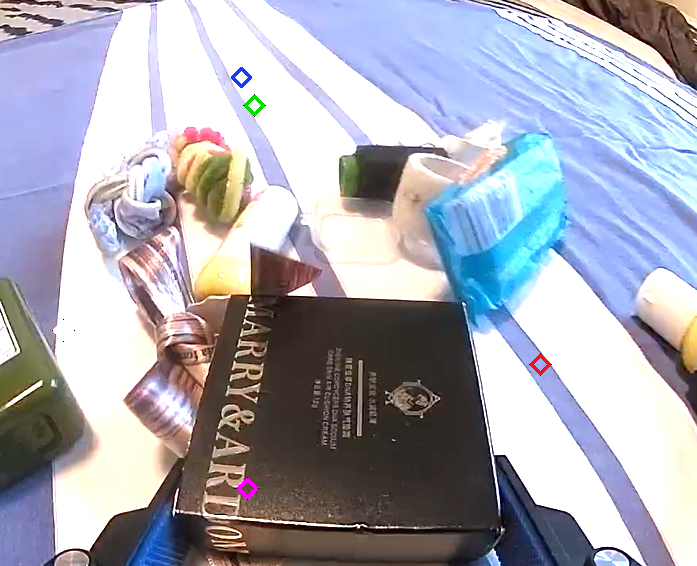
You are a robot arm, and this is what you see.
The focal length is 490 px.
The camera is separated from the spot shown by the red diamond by 15.3 cm.
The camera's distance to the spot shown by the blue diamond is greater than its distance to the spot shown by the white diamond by 19.2 cm.
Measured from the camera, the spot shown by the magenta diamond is 9.5 cm away.
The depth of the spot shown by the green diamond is 29.8 cm.
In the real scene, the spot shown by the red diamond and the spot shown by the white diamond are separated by 16.4 cm, point to point.
